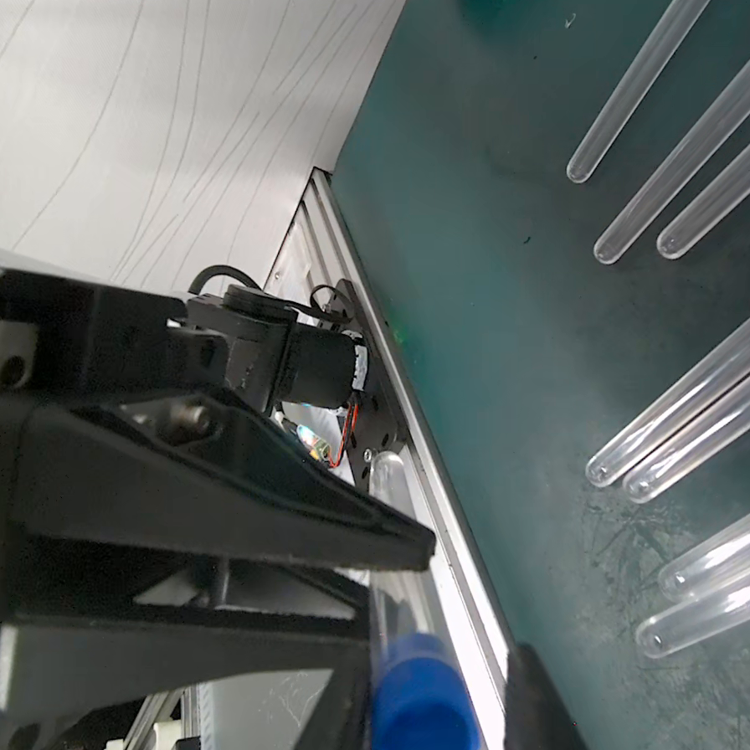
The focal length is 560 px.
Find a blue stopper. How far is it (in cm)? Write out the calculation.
Position in the image: (422, 722)
Edges: (372, 719), (475, 719)
Size in the image = 475 - 372 = 103 px
Actual size ≈ 1.5 cm
Depth = focal length · actual size / size in the image = 560 · 1.5 / 103 = 8.2 cm
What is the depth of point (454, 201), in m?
0.425
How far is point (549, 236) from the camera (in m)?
0.333
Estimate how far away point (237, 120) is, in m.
0.613
